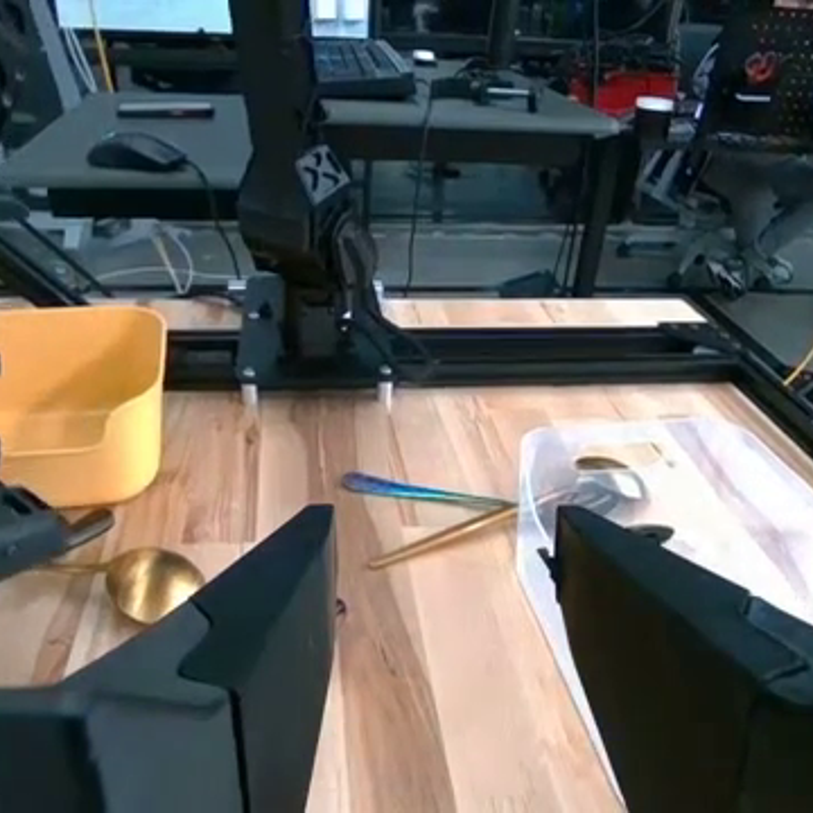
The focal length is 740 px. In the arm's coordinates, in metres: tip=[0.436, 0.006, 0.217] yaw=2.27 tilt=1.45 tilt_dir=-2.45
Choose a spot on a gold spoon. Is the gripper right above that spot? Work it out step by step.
Gold spoon: at (154, 577)
Going straight down, the gripper lands: below the picture
Error right in the picture ≈ -0.125 m
Error up in the picture ≈ 0.216 m
Picture right, in the arm's axes = (cos(yaw), sin(yaw)) = (cos(2.27), sin(2.27)) = (-0.644, 0.765)
Picture up, in the arm's axes = (-sin(yaw), cos(yaw)) = (-0.765, -0.644)
Move = error right × picture right + error up × picture up = -0.125 × (-0.644, 0.765) + 0.216 × (-0.765, -0.644) = (-0.085, -0.235) m
Target = tip + move = (0.436, 0.006) + (-0.085, -0.235) = (0.351, -0.229) m
Length of the move = √((-0.085)² + (-0.235)²) = 0.250 m
Lined up (within 0.02 m)? 0.250 ≥ 0.02, so no
